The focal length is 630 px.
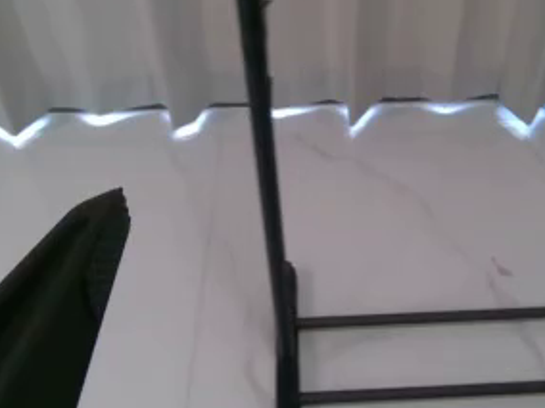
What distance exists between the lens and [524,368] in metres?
0.966

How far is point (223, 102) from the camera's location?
154.3cm

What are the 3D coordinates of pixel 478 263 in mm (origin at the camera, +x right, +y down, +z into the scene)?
(392, 112, 1141)

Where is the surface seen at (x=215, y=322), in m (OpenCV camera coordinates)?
(-0.094, 0.207, 1.080)

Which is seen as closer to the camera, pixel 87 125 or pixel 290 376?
pixel 290 376

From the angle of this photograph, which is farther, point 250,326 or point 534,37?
point 534,37

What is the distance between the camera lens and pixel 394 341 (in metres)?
1.025

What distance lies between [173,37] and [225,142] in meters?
0.260

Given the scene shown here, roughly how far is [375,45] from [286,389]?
0.814 m

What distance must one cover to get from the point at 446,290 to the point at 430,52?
0.600 meters

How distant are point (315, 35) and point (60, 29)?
56.3 centimetres

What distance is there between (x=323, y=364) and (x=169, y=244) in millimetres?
408

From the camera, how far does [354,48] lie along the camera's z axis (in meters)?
1.347

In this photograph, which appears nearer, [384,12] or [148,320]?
[148,320]

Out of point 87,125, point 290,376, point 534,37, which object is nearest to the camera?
point 290,376

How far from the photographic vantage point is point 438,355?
0.999 meters

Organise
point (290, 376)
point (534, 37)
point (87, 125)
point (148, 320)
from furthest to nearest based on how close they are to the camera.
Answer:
point (87, 125) > point (534, 37) > point (148, 320) > point (290, 376)

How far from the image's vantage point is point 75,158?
144.8 cm

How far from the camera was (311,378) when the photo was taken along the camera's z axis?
986 millimetres

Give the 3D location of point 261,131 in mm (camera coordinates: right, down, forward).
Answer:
(-8, -74, 639)

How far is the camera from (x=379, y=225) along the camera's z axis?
4.061 feet

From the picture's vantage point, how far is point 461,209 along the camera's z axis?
1.257 m

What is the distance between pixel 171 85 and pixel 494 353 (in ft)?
2.944
